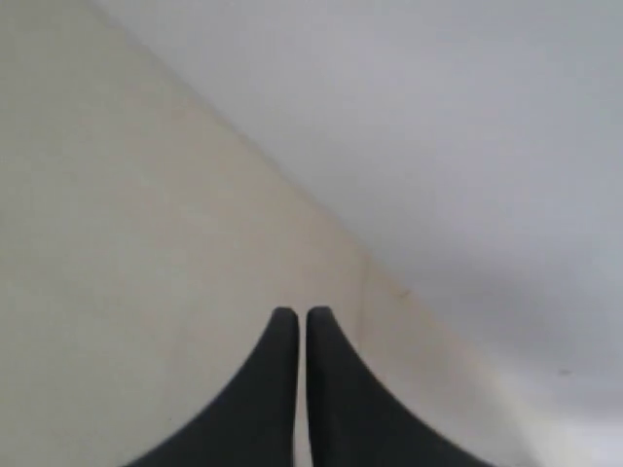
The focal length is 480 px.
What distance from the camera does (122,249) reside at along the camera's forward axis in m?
0.365

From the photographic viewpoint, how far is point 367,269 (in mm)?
661

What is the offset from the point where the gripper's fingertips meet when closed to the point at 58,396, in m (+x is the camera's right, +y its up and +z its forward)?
(-0.156, -0.083, 0.183)

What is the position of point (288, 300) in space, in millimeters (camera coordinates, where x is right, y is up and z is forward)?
(-22, -92, 507)

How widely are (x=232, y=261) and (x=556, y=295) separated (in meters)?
0.471

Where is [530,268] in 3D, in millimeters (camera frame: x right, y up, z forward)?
(285, -70, 625)

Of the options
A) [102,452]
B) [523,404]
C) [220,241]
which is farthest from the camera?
[523,404]

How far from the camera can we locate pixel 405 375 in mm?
666

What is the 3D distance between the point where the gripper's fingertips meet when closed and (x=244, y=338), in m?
0.339

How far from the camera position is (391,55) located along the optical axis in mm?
404

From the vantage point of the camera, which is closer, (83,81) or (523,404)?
(83,81)

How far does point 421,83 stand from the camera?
1.382ft

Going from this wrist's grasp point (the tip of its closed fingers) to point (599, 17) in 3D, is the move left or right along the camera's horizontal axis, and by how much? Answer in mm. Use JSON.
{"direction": "right", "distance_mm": 207}

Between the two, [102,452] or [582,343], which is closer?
[102,452]

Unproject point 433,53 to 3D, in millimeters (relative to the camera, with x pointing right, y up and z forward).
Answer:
(101, 131, 394)

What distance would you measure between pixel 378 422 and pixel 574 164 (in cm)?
46.9

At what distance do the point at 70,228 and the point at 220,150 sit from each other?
186 mm

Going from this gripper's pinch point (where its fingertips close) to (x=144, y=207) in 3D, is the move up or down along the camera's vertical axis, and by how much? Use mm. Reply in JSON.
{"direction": "up", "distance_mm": 37}

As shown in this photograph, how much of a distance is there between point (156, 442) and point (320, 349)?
0.311 m

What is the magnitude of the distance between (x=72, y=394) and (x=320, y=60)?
0.318 metres

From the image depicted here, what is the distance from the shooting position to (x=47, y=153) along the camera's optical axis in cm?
34.1

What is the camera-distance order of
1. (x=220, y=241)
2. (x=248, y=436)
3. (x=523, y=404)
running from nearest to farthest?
1. (x=248, y=436)
2. (x=220, y=241)
3. (x=523, y=404)

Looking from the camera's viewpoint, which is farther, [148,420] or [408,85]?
[408,85]

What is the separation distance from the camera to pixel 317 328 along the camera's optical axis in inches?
4.11

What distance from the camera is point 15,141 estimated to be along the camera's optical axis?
12.78 inches

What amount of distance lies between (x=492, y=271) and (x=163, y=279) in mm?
448

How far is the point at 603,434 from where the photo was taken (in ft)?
3.665
